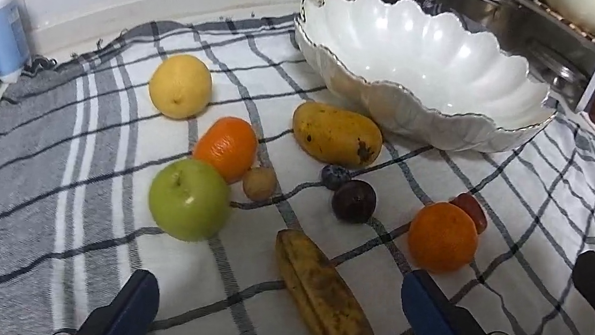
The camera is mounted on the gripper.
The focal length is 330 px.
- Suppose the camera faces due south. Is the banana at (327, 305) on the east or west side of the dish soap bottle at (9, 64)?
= west
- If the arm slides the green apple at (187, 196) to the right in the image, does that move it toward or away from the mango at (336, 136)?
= toward
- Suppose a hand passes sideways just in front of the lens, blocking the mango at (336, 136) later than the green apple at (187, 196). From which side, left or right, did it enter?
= left
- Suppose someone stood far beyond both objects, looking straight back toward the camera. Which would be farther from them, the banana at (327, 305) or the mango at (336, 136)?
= the banana
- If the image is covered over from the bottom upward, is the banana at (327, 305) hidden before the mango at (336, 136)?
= yes
